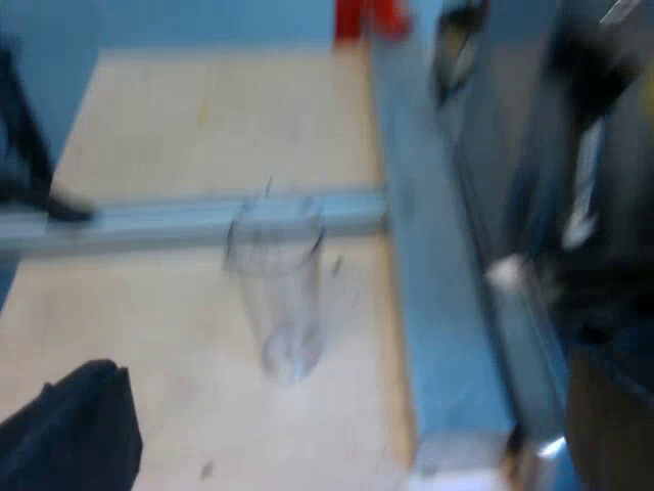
the point at (209, 103) camera distance: 0.598 m.
camera range to the rail at (153, 220): 0.466 m.
distance from camera to the point at (543, 55): 0.303 m.
the point at (564, 26) camera depth: 0.284 m.
Distance (the point at (72, 84), the rail at (153, 220)): 0.898 m.
the point at (306, 177) distance to camera: 0.533 m.
camera-to-point at (616, 151) distance: 0.339 m.
sensor-to-point at (155, 19) distance: 1.135 m.
